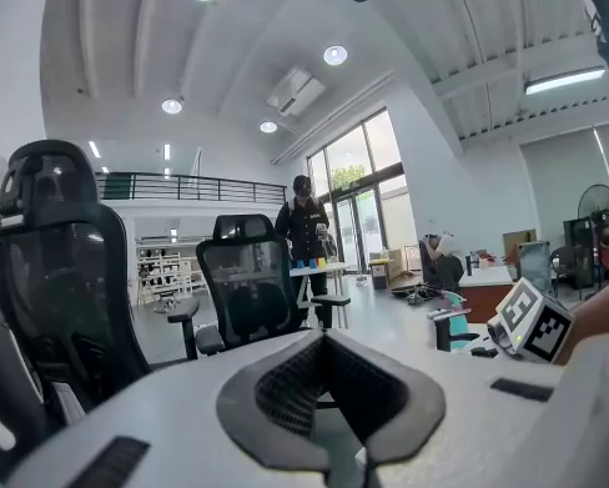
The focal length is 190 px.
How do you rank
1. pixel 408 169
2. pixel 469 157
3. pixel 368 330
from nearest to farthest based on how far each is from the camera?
pixel 368 330, pixel 469 157, pixel 408 169

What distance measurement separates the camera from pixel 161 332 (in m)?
2.393

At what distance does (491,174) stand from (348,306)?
370.2 centimetres

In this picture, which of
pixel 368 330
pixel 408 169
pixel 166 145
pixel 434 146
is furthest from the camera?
pixel 166 145

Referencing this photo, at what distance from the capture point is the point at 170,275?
538.1 cm

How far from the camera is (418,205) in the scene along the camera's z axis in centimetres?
371.5

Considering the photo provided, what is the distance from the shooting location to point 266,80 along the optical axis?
4.476 meters

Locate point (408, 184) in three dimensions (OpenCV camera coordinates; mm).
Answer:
(2379, -1378, 3829)

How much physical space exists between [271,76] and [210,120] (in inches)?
114.01

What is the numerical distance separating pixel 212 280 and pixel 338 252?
216.16 inches

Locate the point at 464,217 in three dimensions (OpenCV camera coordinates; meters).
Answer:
(3.182, -0.509, 2.994)

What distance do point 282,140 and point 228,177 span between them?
108.81 inches

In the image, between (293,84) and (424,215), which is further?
(293,84)

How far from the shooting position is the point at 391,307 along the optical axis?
8.096 feet

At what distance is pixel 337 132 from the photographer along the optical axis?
18.017ft

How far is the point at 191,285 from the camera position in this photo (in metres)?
6.000

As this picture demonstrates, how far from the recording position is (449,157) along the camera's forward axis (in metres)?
3.045

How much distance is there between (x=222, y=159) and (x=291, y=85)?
11.552ft

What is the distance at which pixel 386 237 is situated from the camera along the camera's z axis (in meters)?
4.799

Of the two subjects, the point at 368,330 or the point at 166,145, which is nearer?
the point at 368,330

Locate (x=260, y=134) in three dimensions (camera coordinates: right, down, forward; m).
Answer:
(-1.851, -4.435, 6.924)

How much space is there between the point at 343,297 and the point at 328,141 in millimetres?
6389

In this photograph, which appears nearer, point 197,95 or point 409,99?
point 409,99
